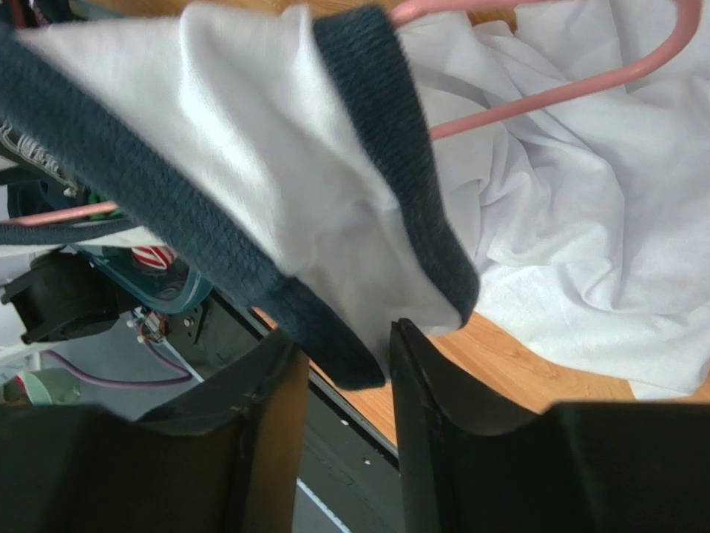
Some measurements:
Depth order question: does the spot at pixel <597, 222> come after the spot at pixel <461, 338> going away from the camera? no
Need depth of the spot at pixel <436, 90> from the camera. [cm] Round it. 27 cm
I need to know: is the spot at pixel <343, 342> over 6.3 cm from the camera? yes
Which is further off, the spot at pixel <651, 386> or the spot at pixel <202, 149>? the spot at pixel <651, 386>
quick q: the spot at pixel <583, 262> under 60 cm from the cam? yes
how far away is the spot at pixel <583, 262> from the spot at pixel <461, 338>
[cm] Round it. 13 cm
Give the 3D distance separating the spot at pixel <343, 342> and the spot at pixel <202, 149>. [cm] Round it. 6 cm
